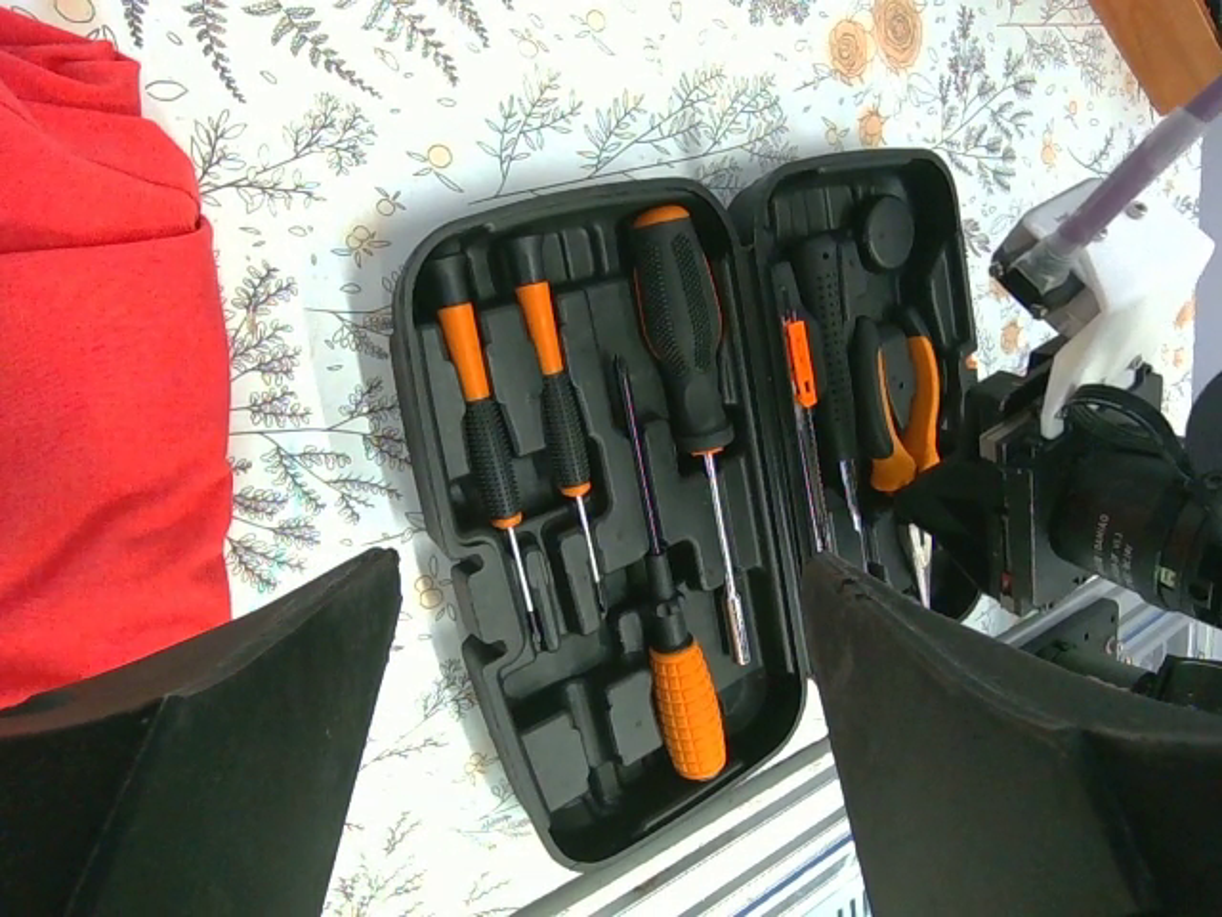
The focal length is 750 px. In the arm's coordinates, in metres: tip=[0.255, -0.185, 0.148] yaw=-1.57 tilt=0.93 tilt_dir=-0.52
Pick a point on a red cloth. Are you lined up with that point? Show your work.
Red cloth: pixel (111, 325)
Where the gripper would land if lowered vertically: (389, 486)
Error right in the picture ≈ -0.079 m
Error up in the picture ≈ 0.050 m
Picture right, in the arm's axes = (cos(yaw), sin(yaw)) = (cos(-1.57), sin(-1.57)) = (0.001, -1.000)
Picture up, in the arm's axes = (-sin(yaw), cos(yaw)) = (1.000, 0.001)
Move = error right × picture right + error up × picture up = -0.079 × (0.001, -1.000) + 0.050 × (1.000, 0.001) = (0.050, 0.079) m
New position = tip + move = (0.255, -0.185) + (0.050, 0.079) = (0.305, -0.106) m
Distance to move = √(0.050² + 0.079²) = 0.093 m
Lined up (within 0.02 m)? 0.093 ≥ 0.02, so no
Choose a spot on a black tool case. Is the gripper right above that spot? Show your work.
Black tool case: pixel (566, 705)
Where the gripper would land if lowered vertically: (389, 486)
Error right in the picture ≈ 0.060 m
Error up in the picture ≈ -0.088 m
Picture right, in the arm's axes = (cos(yaw), sin(yaw)) = (cos(-1.57), sin(-1.57)) = (0.001, -1.000)
Picture up, in the arm's axes = (-sin(yaw), cos(yaw)) = (1.000, 0.001)
Move = error right × picture right + error up × picture up = 0.060 × (0.001, -1.000) + (-0.088) × (1.000, 0.001) = (-0.088, -0.060) m
New position = tip + move = (0.255, -0.185) + (-0.088, -0.060) = (0.167, -0.245) m
Distance to move = √((-0.088)² + (-0.060)²) = 0.107 m
Lined up (within 0.02 m)? 0.107 ≥ 0.02, so no
